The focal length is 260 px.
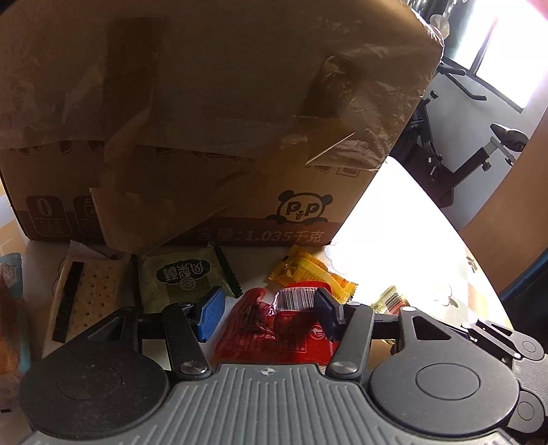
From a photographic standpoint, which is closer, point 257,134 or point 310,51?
point 310,51

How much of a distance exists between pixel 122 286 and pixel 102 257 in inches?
1.07

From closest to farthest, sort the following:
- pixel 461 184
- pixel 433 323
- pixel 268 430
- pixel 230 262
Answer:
pixel 268 430, pixel 433 323, pixel 230 262, pixel 461 184

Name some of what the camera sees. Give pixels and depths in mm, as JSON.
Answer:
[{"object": "yellow packet", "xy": [308, 270], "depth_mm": 209}, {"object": "cracker pack", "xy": [86, 291], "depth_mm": 132}, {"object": "tall cardboard box", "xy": [212, 120], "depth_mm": 126}, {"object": "red snack packet", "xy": [277, 332], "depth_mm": 142}, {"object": "green packet", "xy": [185, 277], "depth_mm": 170}, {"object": "exercise bike", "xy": [469, 169], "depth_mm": 976}]

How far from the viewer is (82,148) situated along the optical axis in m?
0.12

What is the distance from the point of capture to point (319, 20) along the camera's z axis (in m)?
0.09

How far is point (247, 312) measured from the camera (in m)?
0.15

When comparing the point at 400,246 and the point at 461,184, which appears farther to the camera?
the point at 461,184

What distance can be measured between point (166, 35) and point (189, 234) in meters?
0.14

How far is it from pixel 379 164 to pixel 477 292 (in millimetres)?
286

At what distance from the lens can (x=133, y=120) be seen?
11.2 centimetres

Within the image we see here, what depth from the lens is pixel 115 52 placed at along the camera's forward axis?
0.273 feet

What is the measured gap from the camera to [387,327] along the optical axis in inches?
3.58

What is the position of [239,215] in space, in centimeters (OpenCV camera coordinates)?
(-2.1, -1.2, 19.1)

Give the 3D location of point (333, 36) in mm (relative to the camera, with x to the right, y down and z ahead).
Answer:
(34, -101, 101)

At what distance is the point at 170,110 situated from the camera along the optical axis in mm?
115

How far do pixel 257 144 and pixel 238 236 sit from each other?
0.09 m

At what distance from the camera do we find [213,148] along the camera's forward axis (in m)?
0.14
